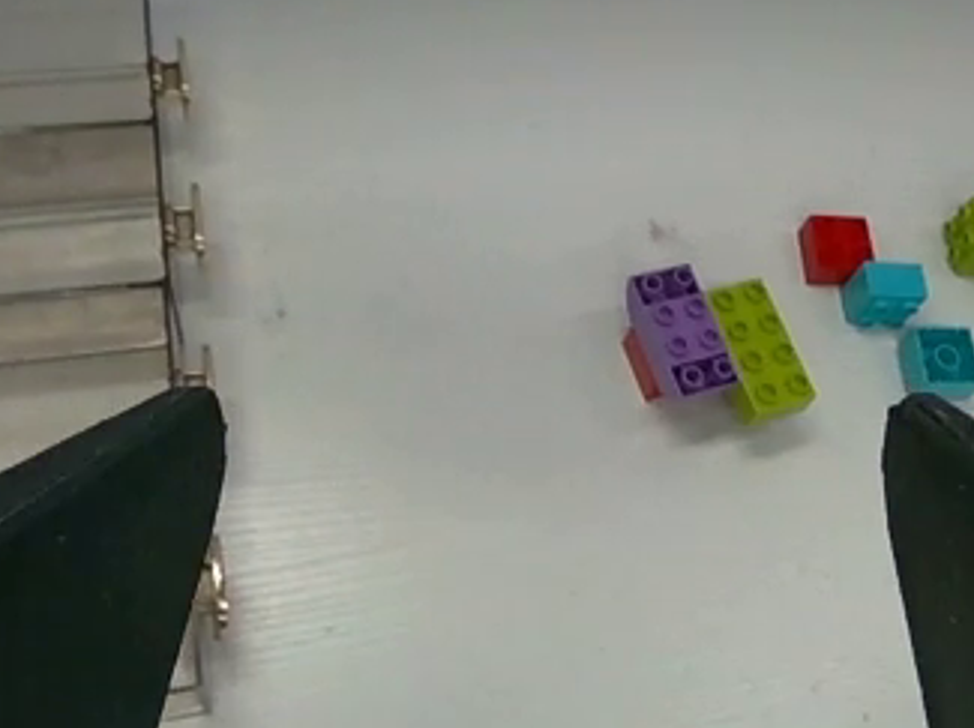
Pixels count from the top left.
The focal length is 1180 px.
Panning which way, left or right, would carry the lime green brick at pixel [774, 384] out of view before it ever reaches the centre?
left
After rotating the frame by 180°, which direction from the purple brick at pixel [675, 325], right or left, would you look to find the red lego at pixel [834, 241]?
left
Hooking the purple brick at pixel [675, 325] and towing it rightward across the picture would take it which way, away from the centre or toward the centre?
away from the centre
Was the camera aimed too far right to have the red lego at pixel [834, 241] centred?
no
